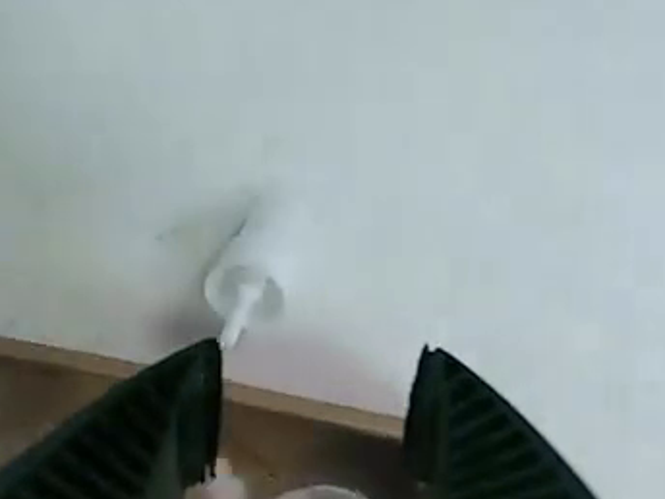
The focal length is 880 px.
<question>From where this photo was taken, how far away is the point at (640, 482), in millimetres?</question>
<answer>271 millimetres</answer>
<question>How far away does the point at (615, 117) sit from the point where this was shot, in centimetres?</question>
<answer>29 centimetres</answer>
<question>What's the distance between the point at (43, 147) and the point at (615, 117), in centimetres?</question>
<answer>19 centimetres</answer>
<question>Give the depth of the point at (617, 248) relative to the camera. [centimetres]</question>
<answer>29 centimetres</answer>
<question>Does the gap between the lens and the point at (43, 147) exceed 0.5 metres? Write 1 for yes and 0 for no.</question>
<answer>0</answer>
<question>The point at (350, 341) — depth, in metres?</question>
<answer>0.28 metres</answer>
